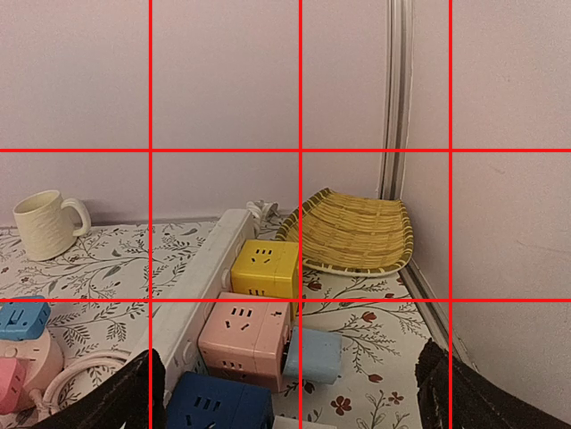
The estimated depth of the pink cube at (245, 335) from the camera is 20.6 cm.
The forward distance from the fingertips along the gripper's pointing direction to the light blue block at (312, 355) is 8.5 cm.
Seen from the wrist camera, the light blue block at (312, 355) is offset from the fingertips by 1.9 cm to the right.
